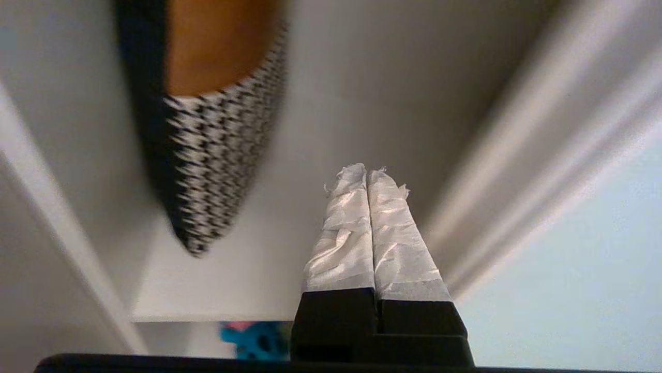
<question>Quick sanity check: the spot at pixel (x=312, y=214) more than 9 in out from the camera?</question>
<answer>Yep.</answer>
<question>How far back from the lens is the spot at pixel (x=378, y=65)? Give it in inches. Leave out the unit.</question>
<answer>27.4</answer>
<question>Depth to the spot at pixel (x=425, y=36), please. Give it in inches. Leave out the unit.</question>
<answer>25.7</answer>
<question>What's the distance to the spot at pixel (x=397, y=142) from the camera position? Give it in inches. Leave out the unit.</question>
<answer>27.1</answer>
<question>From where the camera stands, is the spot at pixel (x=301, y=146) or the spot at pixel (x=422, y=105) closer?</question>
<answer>spot at pixel (x=301, y=146)</answer>
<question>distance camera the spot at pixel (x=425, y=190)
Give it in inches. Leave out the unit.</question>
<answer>23.3</answer>
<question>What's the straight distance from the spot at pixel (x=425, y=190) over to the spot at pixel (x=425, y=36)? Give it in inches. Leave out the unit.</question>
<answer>12.0</answer>
